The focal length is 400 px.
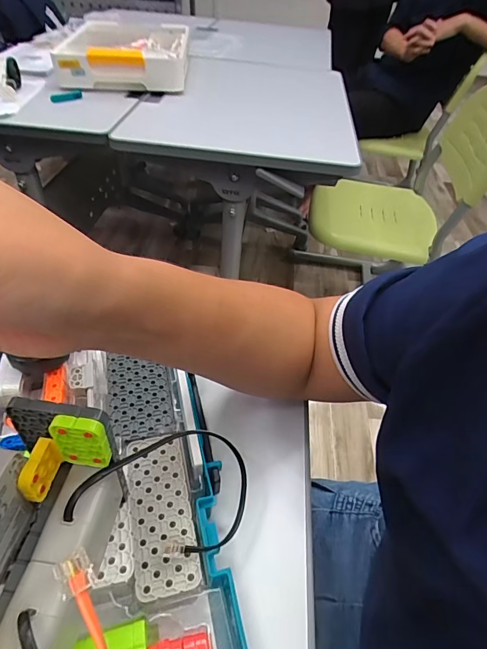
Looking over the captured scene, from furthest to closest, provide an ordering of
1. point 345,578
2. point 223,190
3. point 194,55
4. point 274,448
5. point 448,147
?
point 194,55
point 448,147
point 223,190
point 345,578
point 274,448

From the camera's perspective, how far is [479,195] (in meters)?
0.835

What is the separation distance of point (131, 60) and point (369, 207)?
2.203 ft

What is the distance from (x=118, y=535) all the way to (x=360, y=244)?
3.054ft

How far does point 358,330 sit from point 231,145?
57.81 inches

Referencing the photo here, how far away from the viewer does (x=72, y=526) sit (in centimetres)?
19.8

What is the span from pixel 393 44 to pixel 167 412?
111.9 centimetres

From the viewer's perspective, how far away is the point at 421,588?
0.831ft

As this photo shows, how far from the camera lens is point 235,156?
2.396 feet

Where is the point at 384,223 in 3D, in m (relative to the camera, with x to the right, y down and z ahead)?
(0.370, -0.265, 1.047)

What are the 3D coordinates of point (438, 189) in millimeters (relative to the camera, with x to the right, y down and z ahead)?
(837, -579, 1720)

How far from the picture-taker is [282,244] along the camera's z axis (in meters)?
1.586

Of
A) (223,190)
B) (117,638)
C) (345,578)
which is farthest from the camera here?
(223,190)

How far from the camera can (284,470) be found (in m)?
0.330

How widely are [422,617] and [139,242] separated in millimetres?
1547

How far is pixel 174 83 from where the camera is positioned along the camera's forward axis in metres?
0.936

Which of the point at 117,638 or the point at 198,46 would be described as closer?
the point at 117,638

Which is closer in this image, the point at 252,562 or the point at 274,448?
the point at 252,562

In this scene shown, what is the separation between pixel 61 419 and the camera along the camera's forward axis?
0.624ft

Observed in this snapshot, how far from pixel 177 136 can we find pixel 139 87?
0.188 meters

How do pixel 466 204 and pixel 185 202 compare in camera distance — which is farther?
pixel 185 202

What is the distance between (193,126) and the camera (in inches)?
45.36

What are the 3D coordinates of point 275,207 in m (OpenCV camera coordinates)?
(0.122, -0.444, 1.514)
